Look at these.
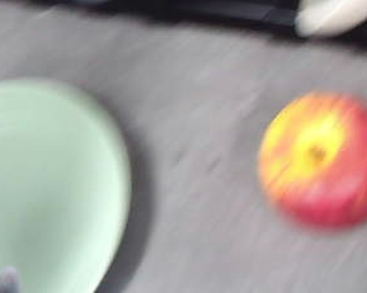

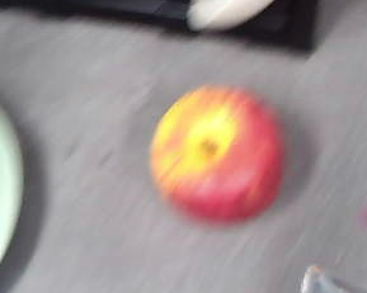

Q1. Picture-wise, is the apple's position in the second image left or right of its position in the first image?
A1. Left.

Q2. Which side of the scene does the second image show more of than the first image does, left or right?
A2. Right.

